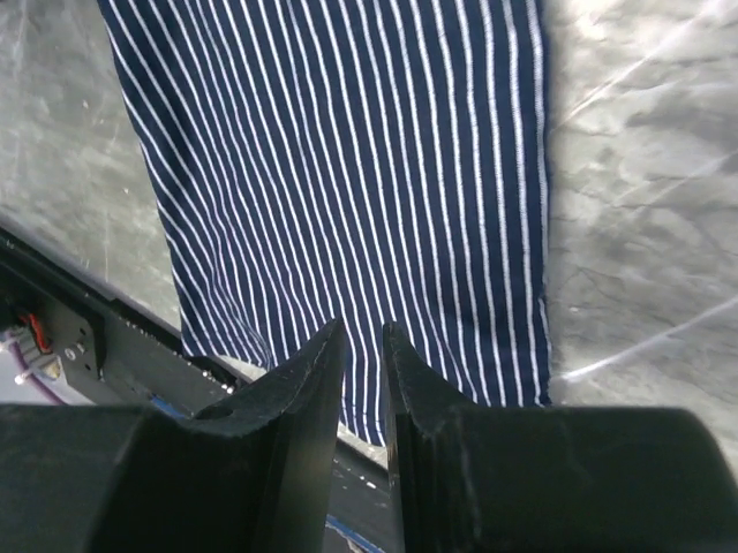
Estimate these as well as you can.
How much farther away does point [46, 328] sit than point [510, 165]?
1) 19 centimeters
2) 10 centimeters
1)
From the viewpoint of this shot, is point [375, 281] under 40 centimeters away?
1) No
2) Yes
2)
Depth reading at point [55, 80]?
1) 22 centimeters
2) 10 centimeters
1)
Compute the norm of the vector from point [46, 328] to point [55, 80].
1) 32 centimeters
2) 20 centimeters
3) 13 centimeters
2)
